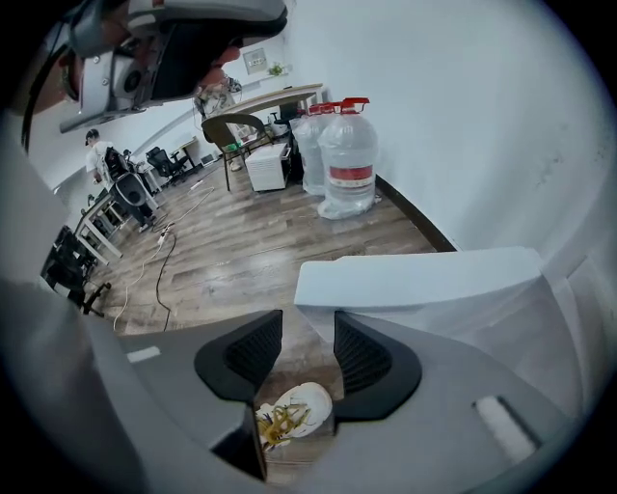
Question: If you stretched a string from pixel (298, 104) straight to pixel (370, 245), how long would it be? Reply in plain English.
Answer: Straight-line distance, pixel (298, 104) to pixel (370, 245): 3294 mm.

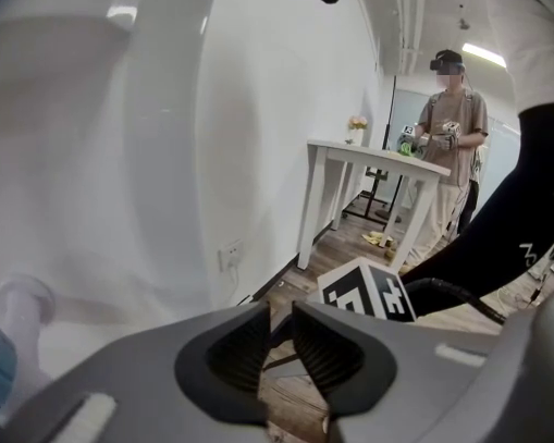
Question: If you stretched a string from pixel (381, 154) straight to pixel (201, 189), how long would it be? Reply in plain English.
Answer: Straight-line distance, pixel (381, 154) to pixel (201, 189): 613 mm.

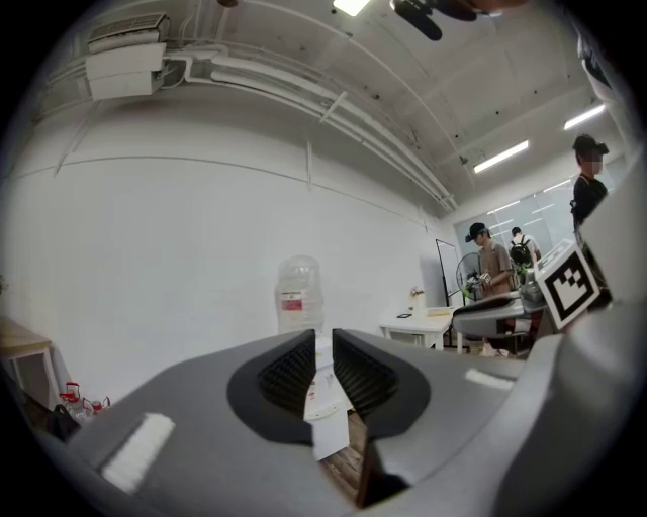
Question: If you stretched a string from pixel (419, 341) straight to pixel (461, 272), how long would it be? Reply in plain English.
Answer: Straight-line distance, pixel (419, 341) to pixel (461, 272): 1814 mm.

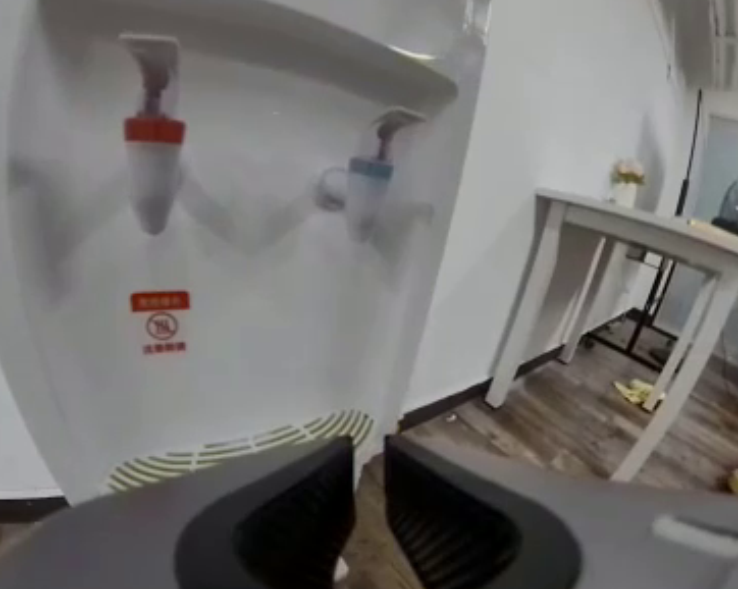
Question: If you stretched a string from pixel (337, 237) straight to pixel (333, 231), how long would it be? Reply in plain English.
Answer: Straight-line distance, pixel (337, 237) to pixel (333, 231): 6 mm.

